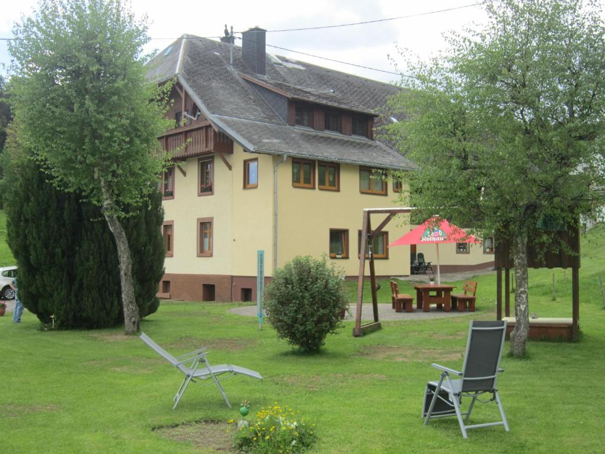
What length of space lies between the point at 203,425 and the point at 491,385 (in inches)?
115

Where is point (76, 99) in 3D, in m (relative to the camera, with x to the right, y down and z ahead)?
(-4.79, -2.70, 14.55)

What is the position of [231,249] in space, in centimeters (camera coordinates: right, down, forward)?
(-276, 87, 2681)

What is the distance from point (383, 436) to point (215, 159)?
22169 millimetres

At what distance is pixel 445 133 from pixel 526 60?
1575 mm

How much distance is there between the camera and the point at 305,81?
32656 millimetres

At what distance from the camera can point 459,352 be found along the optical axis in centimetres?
1191

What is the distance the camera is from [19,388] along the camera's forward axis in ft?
30.2

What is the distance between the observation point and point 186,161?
29.1 m

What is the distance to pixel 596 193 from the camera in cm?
1053

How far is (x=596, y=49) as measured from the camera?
10.3 m

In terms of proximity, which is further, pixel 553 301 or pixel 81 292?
pixel 553 301

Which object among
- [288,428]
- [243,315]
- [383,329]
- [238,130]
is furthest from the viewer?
[238,130]

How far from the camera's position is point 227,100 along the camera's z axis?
2695 centimetres

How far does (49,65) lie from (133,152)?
250 cm

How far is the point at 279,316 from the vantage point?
38.1 feet

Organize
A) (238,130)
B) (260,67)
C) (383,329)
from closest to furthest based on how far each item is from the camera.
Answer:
(383,329) → (238,130) → (260,67)

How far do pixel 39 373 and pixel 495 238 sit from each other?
8006 mm

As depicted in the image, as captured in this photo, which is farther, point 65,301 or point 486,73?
point 65,301

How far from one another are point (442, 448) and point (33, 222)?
13.2 metres

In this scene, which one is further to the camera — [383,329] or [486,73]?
[383,329]

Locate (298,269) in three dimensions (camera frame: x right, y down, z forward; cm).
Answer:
(-7, 74, 1181)

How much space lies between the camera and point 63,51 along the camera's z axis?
47.9 feet
